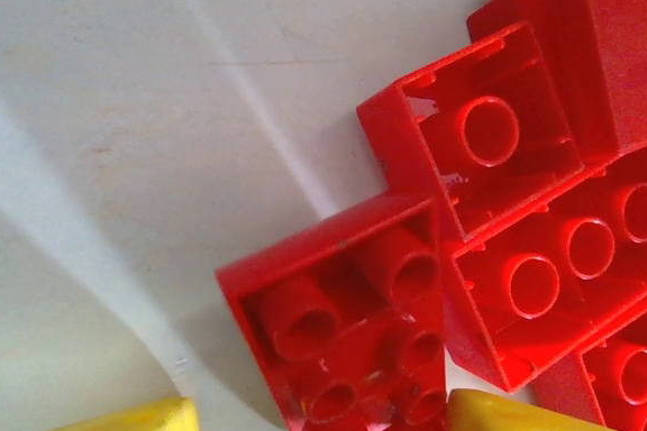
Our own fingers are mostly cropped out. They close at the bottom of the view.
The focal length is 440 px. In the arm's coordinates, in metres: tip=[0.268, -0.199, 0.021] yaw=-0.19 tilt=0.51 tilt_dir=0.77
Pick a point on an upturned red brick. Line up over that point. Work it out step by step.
Upturned red brick: pixel (339, 339)
Going straight down, the gripper lands at: (319, 412)
Error right in the image ≈ -0.003 m
Error up in the image ≈ 0.022 m
Image right, in the arm's axes = (cos(yaw), sin(yaw)) = (cos(-0.19), sin(-0.19)) = (0.982, -0.189)
Image up, in the arm's axes = (-sin(yaw), cos(yaw)) = (0.189, 0.982)
Move = error right × image right + error up × image up = -0.003 × (0.982, -0.189) + 0.022 × (0.189, 0.982) = (0.001, 0.022) m
Goal = tip + move = (0.268, -0.199) + (0.001, 0.022) = (0.269, -0.177) m
Length of the move = √(0.001² + 0.022²) = 0.022 m
Lined up before moving (within 0.02 m)? 0.022 ≥ 0.02, so no
